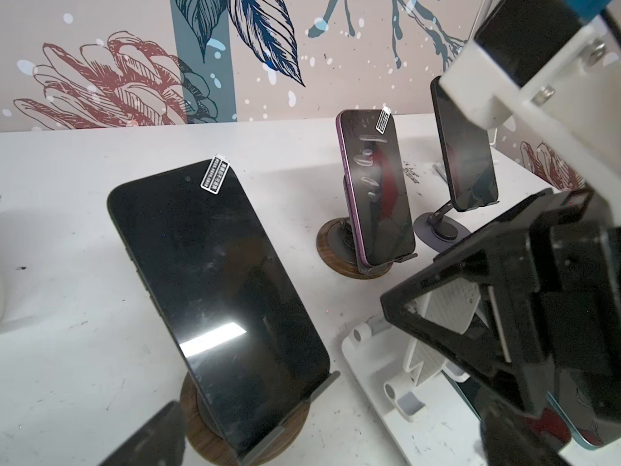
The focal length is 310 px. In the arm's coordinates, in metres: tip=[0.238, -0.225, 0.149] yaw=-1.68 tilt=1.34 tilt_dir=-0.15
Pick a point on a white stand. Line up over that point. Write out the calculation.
White stand: pixel (437, 439)
Going straight down, the gripper lands: below the picture
Gap right in the picture ~ 0.104 m
Gap up in the picture ~ 0.043 m
Picture right, in the arm's axes = (cos(yaw), sin(yaw)) = (cos(-1.68), sin(-1.68)) = (-0.109, -0.994)
Picture up, in the arm's axes = (-sin(yaw), cos(yaw)) = (0.994, -0.109)
Move = gap right * picture right + gap up * picture up = 0.104 * (-0.109, -0.994) + 0.043 * (0.994, -0.109) = (0.031, -0.108) m
Target = tip + move = (0.238, -0.225) + (0.031, -0.108) = (0.269, -0.333) m
Length of the move = sqrt(0.031**2 + (-0.108)**2) = 0.112 m
Lined up to begin with (within 0.02 m)? 0.112 >= 0.02, so no
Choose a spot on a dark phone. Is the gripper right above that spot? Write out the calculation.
Dark phone: pixel (210, 269)
Going straight down, the gripper lands: below the picture
Gap right in the picture ~ -0.061 m
Gap up in the picture ~ 0.083 m
Picture right, in the arm's axes = (cos(yaw), sin(yaw)) = (cos(-1.68), sin(-1.68)) = (-0.109, -0.994)
Picture up, in the arm's axes = (-sin(yaw), cos(yaw)) = (0.994, -0.109)
Move = gap right * picture right + gap up * picture up = -0.061 * (-0.109, -0.994) + 0.083 * (0.994, -0.109) = (0.089, 0.052) m
Target = tip + move = (0.238, -0.225) + (0.089, 0.052) = (0.327, -0.173) m
Length of the move = sqrt(0.089**2 + 0.052**2) = 0.103 m
Lined up (within 0.02 m)? 0.103 >= 0.02, so no
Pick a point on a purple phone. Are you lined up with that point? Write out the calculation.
Purple phone: pixel (376, 193)
Going straight down, the gripper lands: below the picture
Gap right in the picture ~ 0.060 m
Gap up in the picture ~ 0.225 m
Picture right, in the arm's axes = (cos(yaw), sin(yaw)) = (cos(-1.68), sin(-1.68)) = (-0.109, -0.994)
Picture up, in the arm's axes = (-sin(yaw), cos(yaw)) = (0.994, -0.109)
Move = gap right * picture right + gap up * picture up = 0.060 * (-0.109, -0.994) + 0.225 * (0.994, -0.109) = (0.217, -0.084) m
Target = tip + move = (0.238, -0.225) + (0.217, -0.084) = (0.455, -0.309) m
Length of the move = sqrt(0.217**2 + (-0.084)**2) = 0.233 m
Lined up (within 0.02 m)? 0.233 >= 0.02, so no
